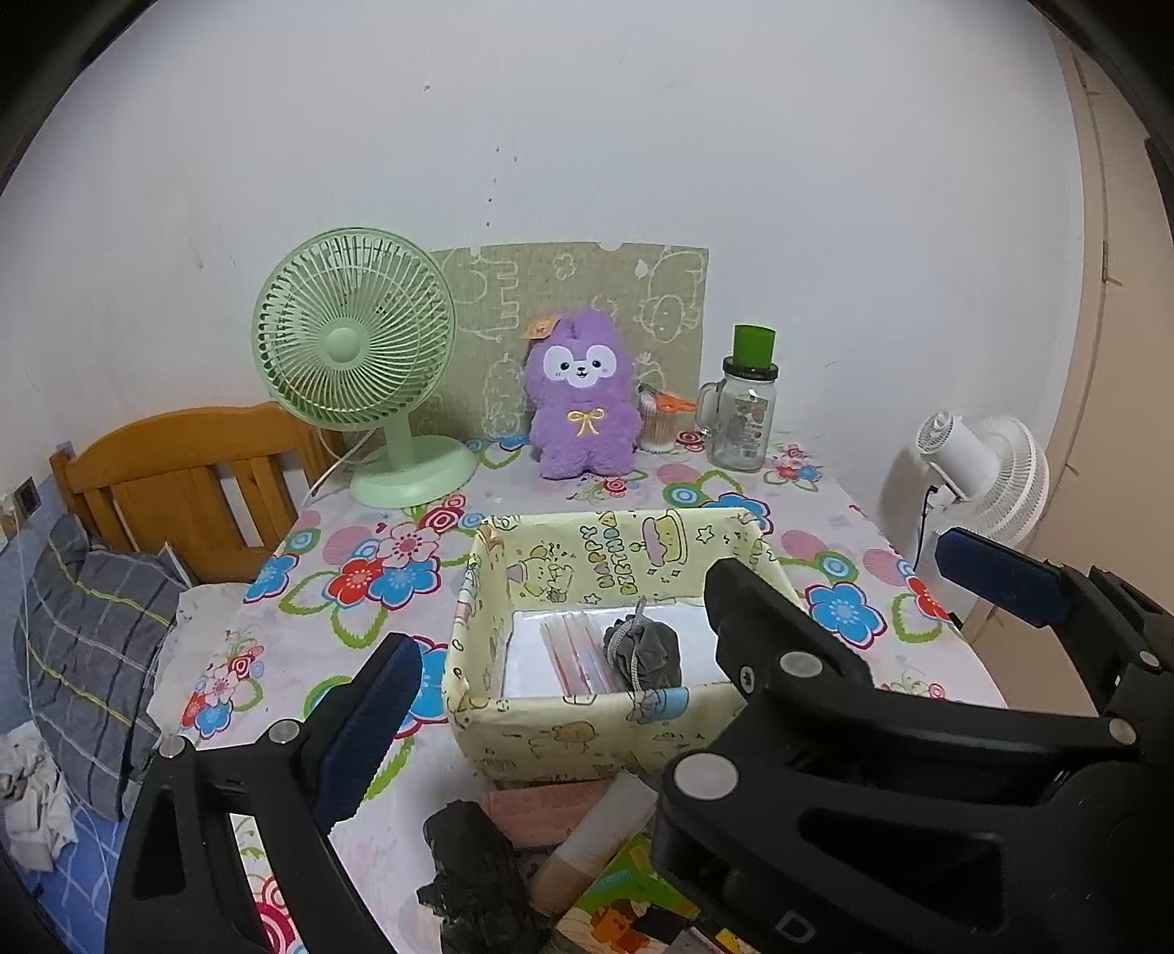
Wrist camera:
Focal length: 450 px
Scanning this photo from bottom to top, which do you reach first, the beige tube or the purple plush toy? the beige tube
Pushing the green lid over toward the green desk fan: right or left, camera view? left
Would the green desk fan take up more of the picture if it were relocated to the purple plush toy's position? no
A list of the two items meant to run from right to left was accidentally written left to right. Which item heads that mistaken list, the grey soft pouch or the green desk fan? the green desk fan
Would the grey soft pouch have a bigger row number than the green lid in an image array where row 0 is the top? yes
